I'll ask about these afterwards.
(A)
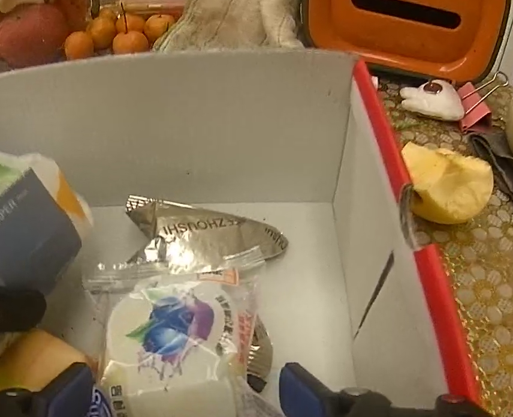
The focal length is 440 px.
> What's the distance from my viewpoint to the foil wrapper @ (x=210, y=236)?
21.5 cm or so.
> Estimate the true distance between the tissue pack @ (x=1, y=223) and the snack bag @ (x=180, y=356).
approx 8.9 cm
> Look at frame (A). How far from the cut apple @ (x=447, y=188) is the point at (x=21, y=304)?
Looks like 24.3 cm.
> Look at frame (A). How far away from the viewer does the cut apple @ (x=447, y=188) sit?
Estimated at 26.3 cm.
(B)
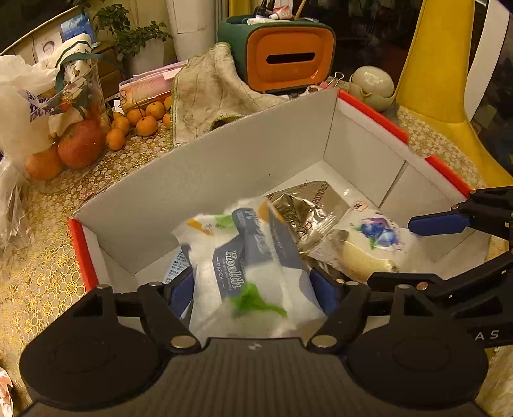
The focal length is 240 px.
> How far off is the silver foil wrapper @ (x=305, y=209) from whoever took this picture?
The camera is 21.1 cm from the silver foil wrapper @ (x=305, y=209).
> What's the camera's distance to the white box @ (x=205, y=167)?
Somewhere near 19.2 cm.
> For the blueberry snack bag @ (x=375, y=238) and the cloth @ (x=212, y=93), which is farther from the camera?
Probably the cloth.
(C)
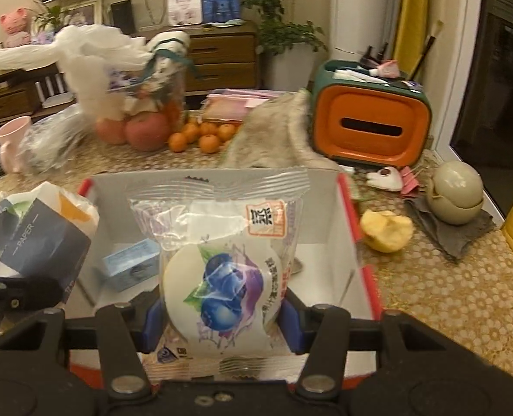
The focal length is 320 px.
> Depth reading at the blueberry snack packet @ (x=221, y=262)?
Around 11.2 cm.
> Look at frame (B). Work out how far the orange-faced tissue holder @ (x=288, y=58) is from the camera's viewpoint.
Around 35.3 cm.
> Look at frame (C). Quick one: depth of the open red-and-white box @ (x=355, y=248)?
26.0 cm, roughly.
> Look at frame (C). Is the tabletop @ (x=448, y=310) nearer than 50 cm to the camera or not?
Yes
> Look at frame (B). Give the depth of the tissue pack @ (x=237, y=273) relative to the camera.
Close to 10.7 cm.
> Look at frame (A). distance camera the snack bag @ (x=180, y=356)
Maybe 14.2 cm.
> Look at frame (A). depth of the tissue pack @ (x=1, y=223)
It's roughly 15.6 cm from the lens.
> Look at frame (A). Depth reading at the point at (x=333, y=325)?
Depth: 23.6 cm.
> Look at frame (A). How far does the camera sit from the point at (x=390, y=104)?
Close to 38.5 cm.
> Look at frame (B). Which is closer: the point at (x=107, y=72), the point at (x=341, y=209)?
The point at (x=341, y=209), I think.
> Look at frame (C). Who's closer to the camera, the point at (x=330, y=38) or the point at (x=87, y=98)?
It's the point at (x=87, y=98).
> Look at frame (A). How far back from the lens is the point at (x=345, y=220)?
I'd say 25.3 cm.
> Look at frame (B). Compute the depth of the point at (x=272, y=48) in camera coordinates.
That's 32.5 cm.
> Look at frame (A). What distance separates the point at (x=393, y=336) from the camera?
About 16.4 cm.
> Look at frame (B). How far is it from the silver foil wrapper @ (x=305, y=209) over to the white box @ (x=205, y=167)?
Roughly 9.3 cm.
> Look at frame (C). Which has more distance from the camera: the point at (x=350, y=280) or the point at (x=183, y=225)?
The point at (x=350, y=280) is the farther one.
